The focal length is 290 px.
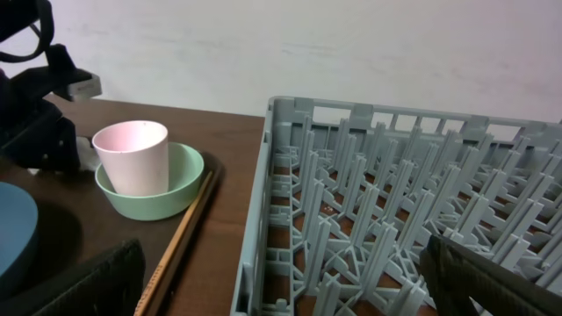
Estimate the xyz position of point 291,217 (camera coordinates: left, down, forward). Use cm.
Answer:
(-1.5, 7.0, 32.9)

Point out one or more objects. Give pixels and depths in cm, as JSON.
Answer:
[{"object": "cup", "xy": [132, 157], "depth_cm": 28.2}, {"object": "green bowl", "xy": [162, 197], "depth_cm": 30.0}]

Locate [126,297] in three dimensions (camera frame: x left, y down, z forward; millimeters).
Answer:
(46, 42, 85)

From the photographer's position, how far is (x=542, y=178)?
35.8 cm

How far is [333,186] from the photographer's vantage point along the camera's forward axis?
40.5 cm

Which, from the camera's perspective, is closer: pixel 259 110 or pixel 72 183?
pixel 72 183

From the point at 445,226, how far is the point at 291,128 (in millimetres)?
254

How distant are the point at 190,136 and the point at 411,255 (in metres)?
0.392

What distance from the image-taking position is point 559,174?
42.6cm

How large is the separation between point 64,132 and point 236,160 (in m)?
0.223

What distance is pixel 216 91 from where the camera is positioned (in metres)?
0.599

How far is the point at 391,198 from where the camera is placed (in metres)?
0.344

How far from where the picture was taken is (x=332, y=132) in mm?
470

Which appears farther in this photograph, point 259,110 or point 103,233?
point 259,110

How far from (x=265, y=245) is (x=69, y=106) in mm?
542

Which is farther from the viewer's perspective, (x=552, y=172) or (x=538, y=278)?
(x=552, y=172)

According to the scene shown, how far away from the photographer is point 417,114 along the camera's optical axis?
1.433 ft

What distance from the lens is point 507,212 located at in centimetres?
38.3
